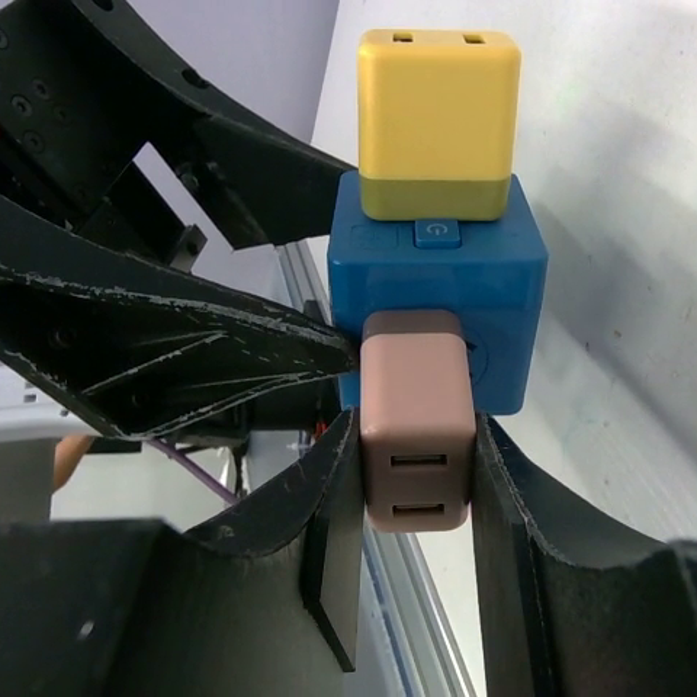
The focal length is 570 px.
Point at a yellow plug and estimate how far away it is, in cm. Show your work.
Pixel: (437, 90)
Endpoints: (438, 31), (438, 217)
Span in the image = 217 - 31 = 186 px
Real span ≈ 4.5 cm
Depth = focal length * real span / span in the image = 570 * 4.5 / 186 = 13.8 cm
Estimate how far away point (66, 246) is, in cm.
13.8
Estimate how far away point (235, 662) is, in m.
0.056
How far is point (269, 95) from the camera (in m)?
0.585
